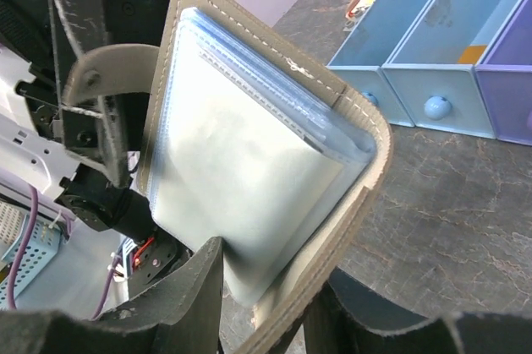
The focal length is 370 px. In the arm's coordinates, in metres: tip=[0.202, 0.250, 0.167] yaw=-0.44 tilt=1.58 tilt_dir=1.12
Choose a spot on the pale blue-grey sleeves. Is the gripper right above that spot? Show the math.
Pale blue-grey sleeves: pixel (238, 161)
Spot straight below the gripper: (261, 244)
Error right in the picture ≈ 0.021 m (measured in the arm's xy plane; from this camera angle, the point appears left of the landing spot)
Error up in the picture ≈ 0.003 m
Picture right, in the arm's axes = (cos(yaw), sin(yaw)) = (cos(-0.44), sin(-0.44)) = (0.905, -0.426)
Picture up, in the arm's axes = (-sin(yaw), cos(yaw)) = (0.426, 0.905)
Move = error right * picture right + error up * picture up = 0.021 * (0.905, -0.426) + 0.003 * (0.426, 0.905) = (0.020, -0.006) m
Target = tip + move = (0.202, 0.250) + (0.020, -0.006) = (0.222, 0.244) m
Distance to move = sqrt(0.020^2 + (-0.006)^2) = 0.021 m
Lined up (within 0.02 m)? 0.021 >= 0.02, so no
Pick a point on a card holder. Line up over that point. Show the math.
Card holder: pixel (360, 183)
Spot straight below the gripper: (261, 244)
Error right in the picture ≈ 0.055 m
Error up in the picture ≈ -0.017 m (measured in the arm's xy plane; from this camera angle, the point appears above the landing spot)
Picture right, in the arm's axes = (cos(yaw), sin(yaw)) = (cos(-0.44), sin(-0.44)) = (0.905, -0.426)
Picture up, in the arm's axes = (-sin(yaw), cos(yaw)) = (0.426, 0.905)
Move = error right * picture right + error up * picture up = 0.055 * (0.905, -0.426) + (-0.017) * (0.426, 0.905) = (0.043, -0.039) m
Target = tip + move = (0.202, 0.250) + (0.043, -0.039) = (0.245, 0.211) m
Distance to move = sqrt(0.043^2 + (-0.039)^2) = 0.058 m
Already lined up (within 0.02 m)? 0.058 >= 0.02, so no
